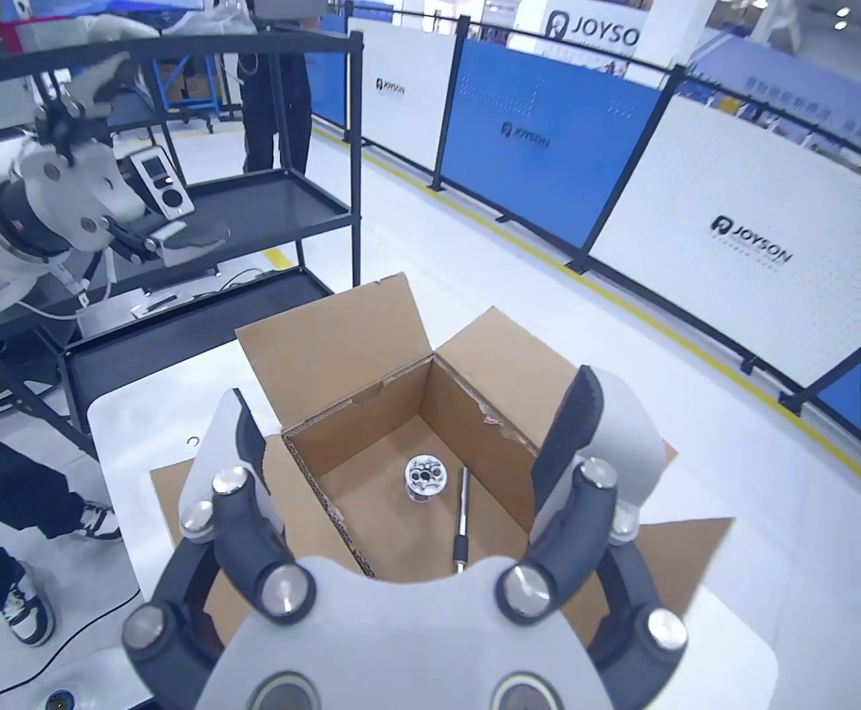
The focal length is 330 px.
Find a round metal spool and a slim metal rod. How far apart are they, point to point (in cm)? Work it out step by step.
Round metal spool: at (424, 476), depth ≈ 44.2 cm
Slim metal rod: at (461, 510), depth ≈ 46.0 cm
Gap in the image plane ≈ 7.6 cm
Depth gap = 46.0 − 44.2 = 1.8 cm
Total distance = √(gap in the image plane² + depth gap²) = √(7.6² + 1.8²) = 7.8 cm
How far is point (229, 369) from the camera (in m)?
0.59
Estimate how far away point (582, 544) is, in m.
0.06
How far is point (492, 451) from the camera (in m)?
0.44
